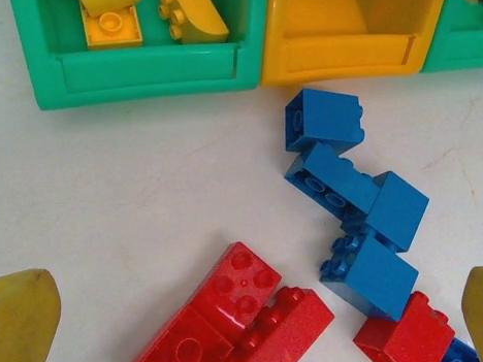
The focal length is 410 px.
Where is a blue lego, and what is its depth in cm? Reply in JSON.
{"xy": [325, 118], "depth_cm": 24.6}
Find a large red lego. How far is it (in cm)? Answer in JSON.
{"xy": [408, 348], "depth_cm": 21.7}
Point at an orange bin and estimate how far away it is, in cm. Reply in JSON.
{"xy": [352, 12], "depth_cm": 31.6}
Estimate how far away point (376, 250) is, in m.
0.229
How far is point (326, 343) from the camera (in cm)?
23.5
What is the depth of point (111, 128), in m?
0.239
